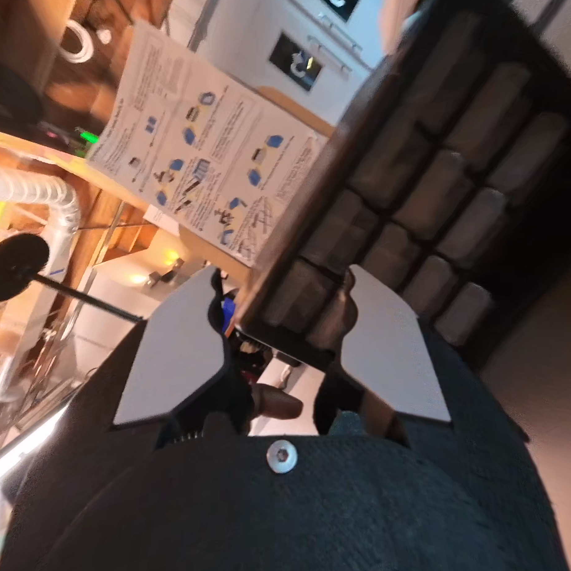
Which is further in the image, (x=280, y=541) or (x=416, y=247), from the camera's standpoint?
(x=416, y=247)

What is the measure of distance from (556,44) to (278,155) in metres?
0.425

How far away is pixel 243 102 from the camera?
460 millimetres

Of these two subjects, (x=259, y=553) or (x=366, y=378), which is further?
(x=366, y=378)

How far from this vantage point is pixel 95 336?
4.817m

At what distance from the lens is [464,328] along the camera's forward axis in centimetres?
21.3

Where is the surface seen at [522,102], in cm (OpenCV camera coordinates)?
(16.5, -12.7, 17.3)

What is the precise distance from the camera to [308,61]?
3.970m

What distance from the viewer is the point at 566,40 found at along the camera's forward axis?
339 millimetres

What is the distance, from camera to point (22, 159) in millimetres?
2344

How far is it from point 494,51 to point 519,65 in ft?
0.062

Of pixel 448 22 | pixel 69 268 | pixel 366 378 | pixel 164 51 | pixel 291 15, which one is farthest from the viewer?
pixel 69 268

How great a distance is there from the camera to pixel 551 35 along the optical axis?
0.373 meters

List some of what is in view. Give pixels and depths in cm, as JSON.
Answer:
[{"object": "cabinet", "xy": [421, 181], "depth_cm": 18.0}]

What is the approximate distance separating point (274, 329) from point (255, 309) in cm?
2.4

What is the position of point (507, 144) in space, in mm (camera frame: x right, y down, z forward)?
(161, -103, 181)

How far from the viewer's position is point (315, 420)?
383 millimetres

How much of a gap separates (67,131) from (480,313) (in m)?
4.504
